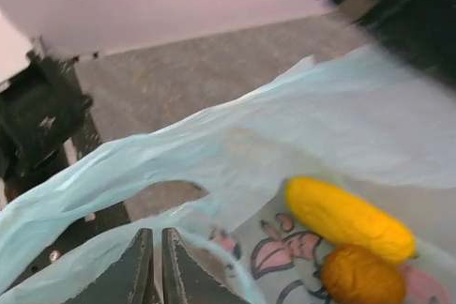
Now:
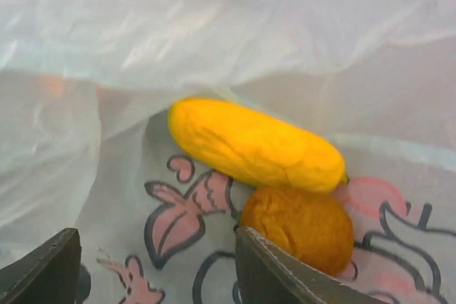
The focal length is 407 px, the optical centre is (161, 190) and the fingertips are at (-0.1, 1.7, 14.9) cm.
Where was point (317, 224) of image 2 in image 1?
[378, 280]
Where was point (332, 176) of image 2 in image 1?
[404, 251]
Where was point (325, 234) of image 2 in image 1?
[380, 288]
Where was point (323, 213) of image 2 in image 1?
[385, 275]
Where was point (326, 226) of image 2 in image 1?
[383, 284]
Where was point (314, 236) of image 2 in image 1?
[372, 286]
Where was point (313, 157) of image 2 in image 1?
[392, 234]
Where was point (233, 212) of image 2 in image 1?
[315, 263]
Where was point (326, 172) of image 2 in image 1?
[400, 246]
